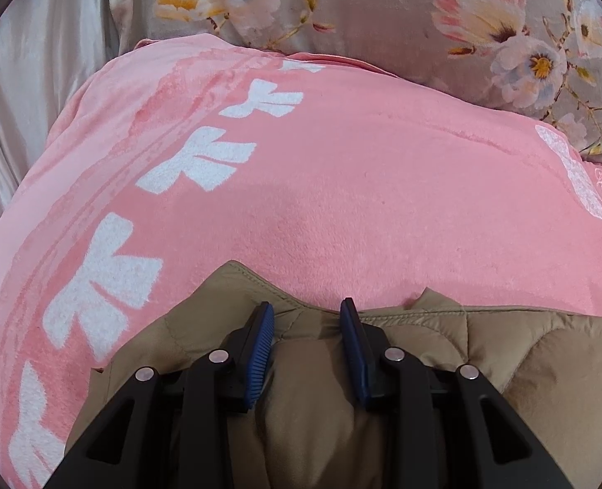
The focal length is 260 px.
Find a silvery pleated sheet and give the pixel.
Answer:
[37, 77]

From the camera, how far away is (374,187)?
20.1 centimetres

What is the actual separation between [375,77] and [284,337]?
43.7 cm

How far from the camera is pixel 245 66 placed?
353 millimetres

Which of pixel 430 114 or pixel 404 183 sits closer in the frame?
pixel 404 183

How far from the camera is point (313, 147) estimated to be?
0.24 m

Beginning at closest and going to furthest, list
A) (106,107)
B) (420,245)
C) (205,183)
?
(420,245)
(205,183)
(106,107)

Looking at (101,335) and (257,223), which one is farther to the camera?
(257,223)

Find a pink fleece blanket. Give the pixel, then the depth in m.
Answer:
(348,160), 0.224 m

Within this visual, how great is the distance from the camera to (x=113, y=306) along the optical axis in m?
0.13

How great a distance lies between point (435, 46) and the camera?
0.30m

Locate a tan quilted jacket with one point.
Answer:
[513,367]

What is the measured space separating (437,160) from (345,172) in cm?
10.9

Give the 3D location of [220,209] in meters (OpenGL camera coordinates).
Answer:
(-0.060, 0.026, -0.182)

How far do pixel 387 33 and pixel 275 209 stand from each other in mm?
414

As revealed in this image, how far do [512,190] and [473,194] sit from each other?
7.1 cm

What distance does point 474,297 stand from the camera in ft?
0.45

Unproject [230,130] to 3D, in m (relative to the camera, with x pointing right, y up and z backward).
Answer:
(-0.079, 0.127, -0.257)

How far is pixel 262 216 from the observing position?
179 mm

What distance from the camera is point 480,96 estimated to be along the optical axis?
367 millimetres
